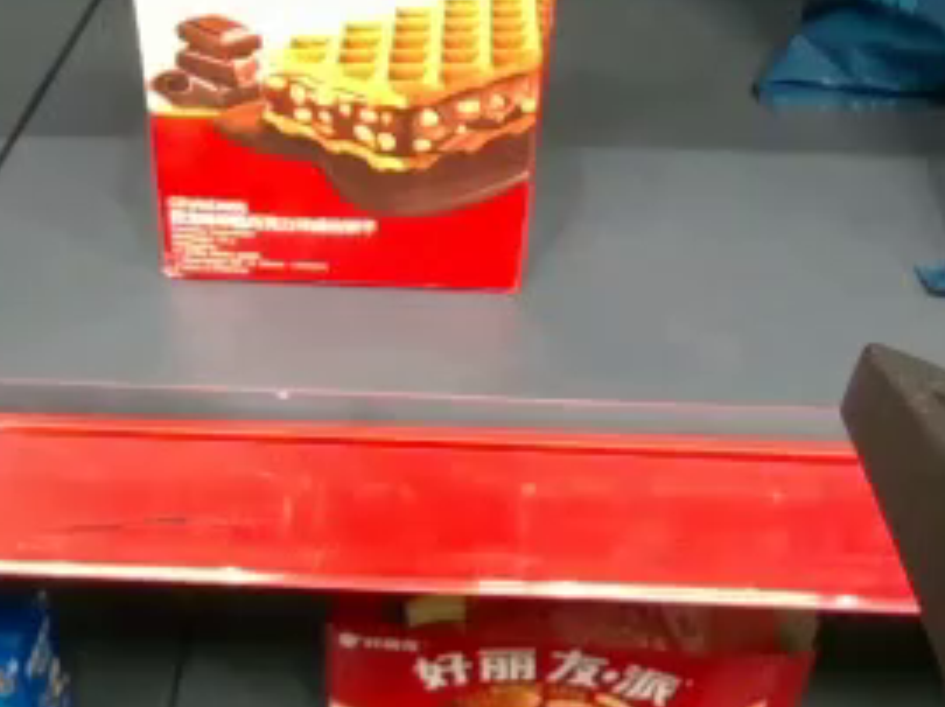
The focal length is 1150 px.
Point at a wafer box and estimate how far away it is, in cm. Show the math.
Location: (348, 19)
Edge pixels: (138, 36), (547, 36)
Size in pixels = 547 − 138 = 409 px
Physical size ≈ 9.7 cm
Depth = focal length × physical size ÷ size in pixels = 1150 × 9.7 ÷ 409 = 27.3 cm
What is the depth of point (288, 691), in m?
0.66
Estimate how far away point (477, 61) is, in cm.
26.8
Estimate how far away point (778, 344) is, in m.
0.29
